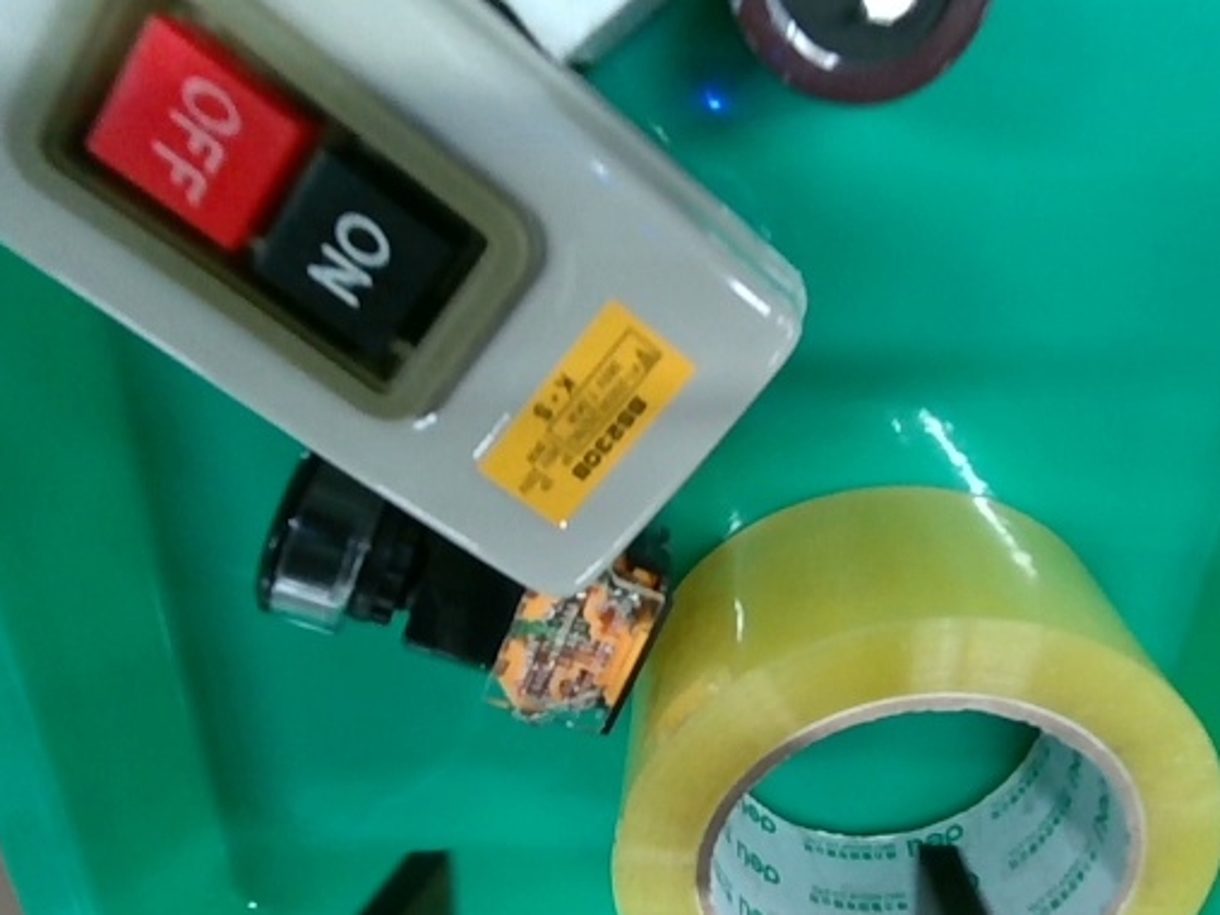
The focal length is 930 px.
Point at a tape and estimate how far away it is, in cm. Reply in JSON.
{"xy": [851, 611], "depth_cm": 15.3}
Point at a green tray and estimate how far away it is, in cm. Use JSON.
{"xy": [1156, 277], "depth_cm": 16.5}
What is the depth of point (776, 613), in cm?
15.9
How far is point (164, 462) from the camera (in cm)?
17.3
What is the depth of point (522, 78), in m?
0.106
